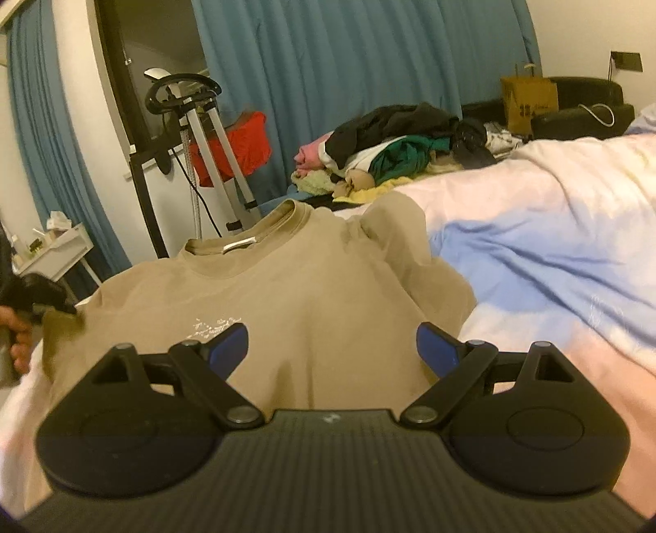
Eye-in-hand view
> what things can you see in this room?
there's a bed with a shirt on it, a pile of clothes, curtains, a paper bag, a small white table and what looks like an exercise machine.
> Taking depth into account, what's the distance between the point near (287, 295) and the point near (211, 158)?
Approximately 726 millimeters.
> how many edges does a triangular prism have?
nine edges
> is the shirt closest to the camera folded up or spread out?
it's spread out, with a few wrinkles.
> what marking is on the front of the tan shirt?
small white lettering
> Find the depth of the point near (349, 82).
Approximately 1207 millimeters.
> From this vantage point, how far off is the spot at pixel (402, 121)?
Approximately 925 millimeters.
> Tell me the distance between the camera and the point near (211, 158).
Approximately 827 millimeters.
